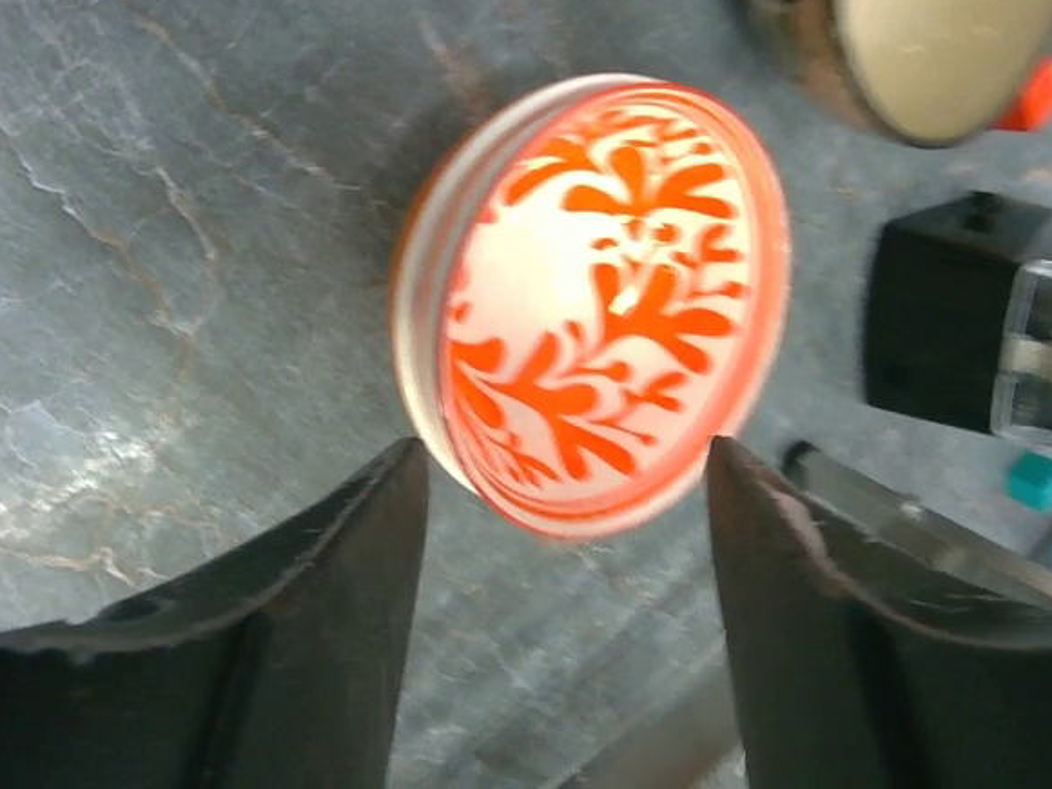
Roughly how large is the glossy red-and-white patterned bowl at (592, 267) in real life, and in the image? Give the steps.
Actual size ≈ 11.5 cm
Edge pixels: (453, 474), (730, 111)
Apparent size = √((730 - 453)² + (474 - 111)²) = 457 px
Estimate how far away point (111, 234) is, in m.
0.187
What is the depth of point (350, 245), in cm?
22.0
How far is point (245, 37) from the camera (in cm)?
19.0
